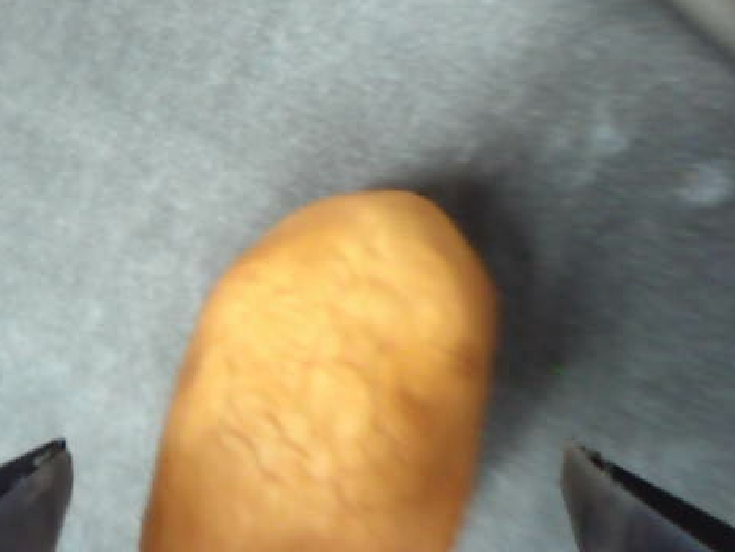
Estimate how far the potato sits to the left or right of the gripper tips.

0.2 cm left.

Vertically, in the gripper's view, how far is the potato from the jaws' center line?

1.4 cm up.

